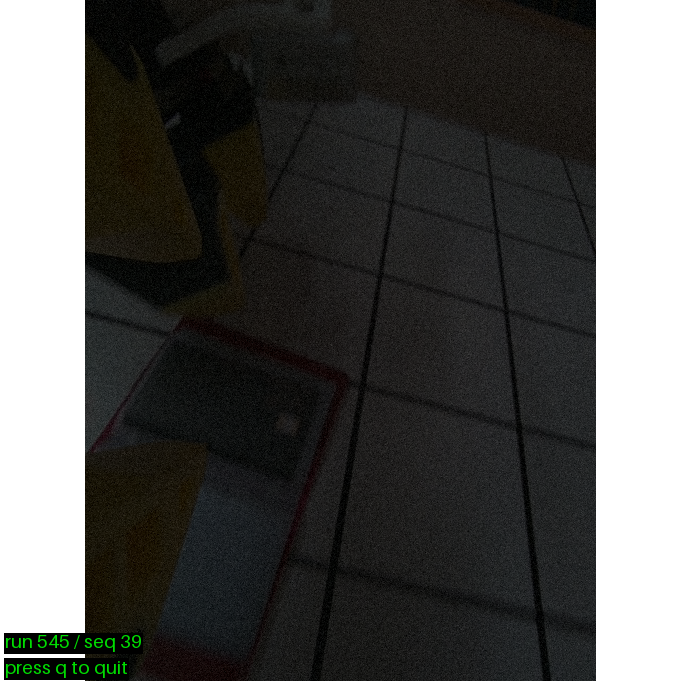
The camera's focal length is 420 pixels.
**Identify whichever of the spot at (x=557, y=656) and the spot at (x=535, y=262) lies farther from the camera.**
The spot at (x=535, y=262).

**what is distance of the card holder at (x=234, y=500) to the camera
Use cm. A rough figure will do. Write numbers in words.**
Twenty centimetres.

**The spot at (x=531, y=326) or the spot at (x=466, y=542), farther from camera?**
The spot at (x=531, y=326).

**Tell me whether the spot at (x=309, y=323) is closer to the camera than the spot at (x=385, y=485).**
No.

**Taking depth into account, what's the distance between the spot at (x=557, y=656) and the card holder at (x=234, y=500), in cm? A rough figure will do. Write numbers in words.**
Sixteen centimetres.

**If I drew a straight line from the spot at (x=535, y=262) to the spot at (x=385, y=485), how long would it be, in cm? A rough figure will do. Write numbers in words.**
Twenty-five centimetres.

